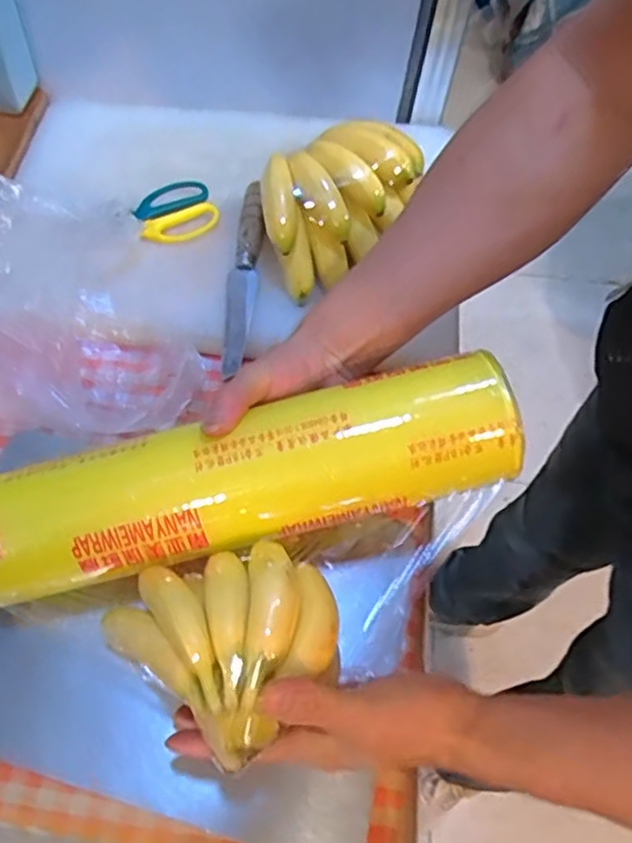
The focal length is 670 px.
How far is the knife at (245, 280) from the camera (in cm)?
59.4
